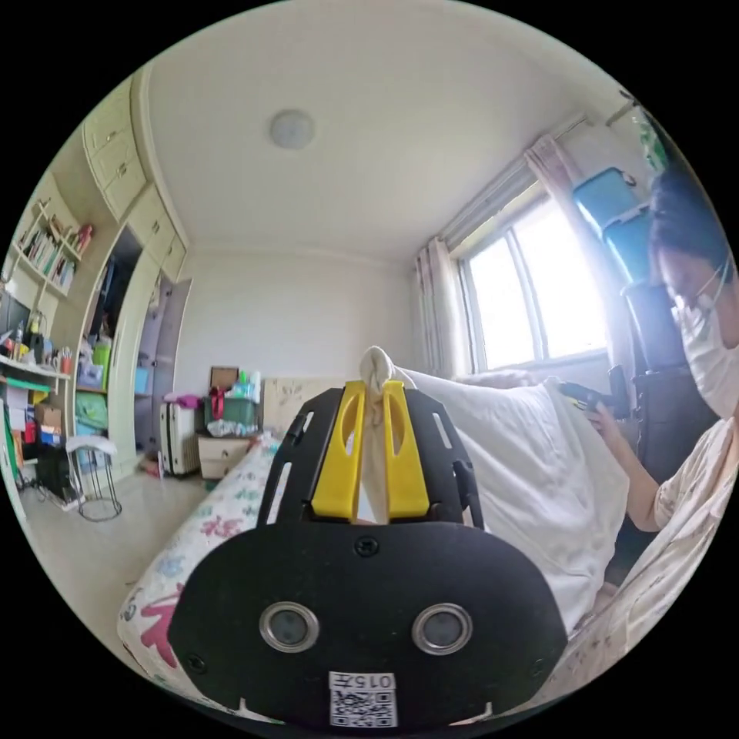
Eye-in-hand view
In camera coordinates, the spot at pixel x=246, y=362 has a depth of 4.0 m.
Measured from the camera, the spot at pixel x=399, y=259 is 5.4 m away.
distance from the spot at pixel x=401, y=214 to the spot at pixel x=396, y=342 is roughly 3.0 m
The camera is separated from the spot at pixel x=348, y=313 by 4.9 m.
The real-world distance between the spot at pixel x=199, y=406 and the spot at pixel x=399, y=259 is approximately 5.9 m.
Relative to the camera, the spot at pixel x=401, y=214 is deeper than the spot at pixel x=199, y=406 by 0.5 m.
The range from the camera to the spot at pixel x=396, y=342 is 5.3 m.
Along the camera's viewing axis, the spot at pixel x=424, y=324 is 4.9 m out.
